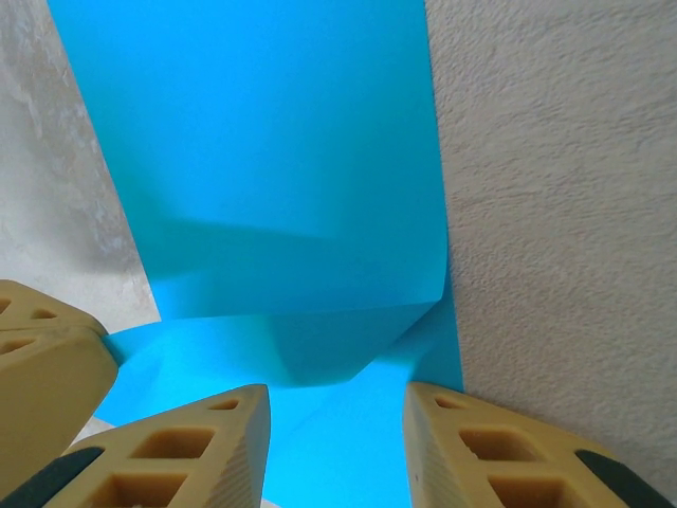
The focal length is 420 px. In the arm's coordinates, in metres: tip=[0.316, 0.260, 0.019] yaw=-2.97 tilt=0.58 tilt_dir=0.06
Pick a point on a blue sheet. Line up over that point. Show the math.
Blue sheet: at (267, 127)
Spot straight below the gripper: (355, 384)
Offset right in the picture ≈ -0.022 m
Offset up in the picture ≈ 0.058 m
Picture right, in the arm's axes = (cos(yaw), sin(yaw)) = (cos(-2.97), sin(-2.97)) = (-0.985, -0.171)
Picture up, in the arm's axes = (-sin(yaw), cos(yaw)) = (0.171, -0.985)
Move = offset right * picture right + offset up * picture up = -0.022 * (-0.985, -0.171) + 0.058 * (0.171, -0.985) = (0.032, -0.053) m
New position = tip + move = (0.316, 0.260) + (0.032, -0.053) = (0.348, 0.207) m
Distance to move = sqrt(0.032^2 + (-0.053)^2) = 0.062 m
Lined up before moving (within 0.02 m)? 0.062 >= 0.02, so no
